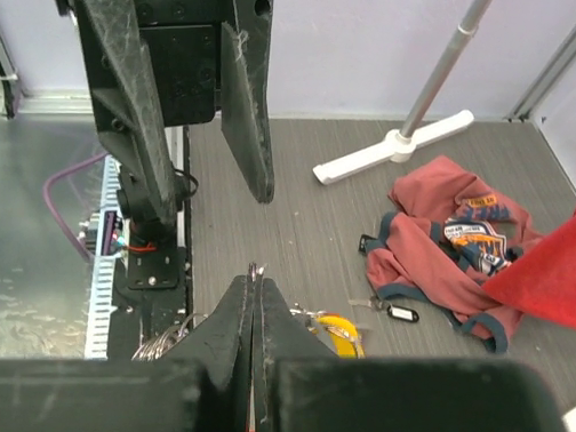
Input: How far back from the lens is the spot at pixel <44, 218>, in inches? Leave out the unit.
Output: 25.4
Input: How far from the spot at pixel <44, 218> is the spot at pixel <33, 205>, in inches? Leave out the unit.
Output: 1.2
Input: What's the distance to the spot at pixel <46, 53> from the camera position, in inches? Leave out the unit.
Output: 28.4
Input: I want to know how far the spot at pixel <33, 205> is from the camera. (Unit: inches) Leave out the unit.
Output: 25.8
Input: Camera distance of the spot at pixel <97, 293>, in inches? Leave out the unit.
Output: 23.4
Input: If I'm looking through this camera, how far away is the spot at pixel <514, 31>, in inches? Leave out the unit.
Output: 33.3
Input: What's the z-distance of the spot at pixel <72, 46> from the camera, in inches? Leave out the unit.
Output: 28.4
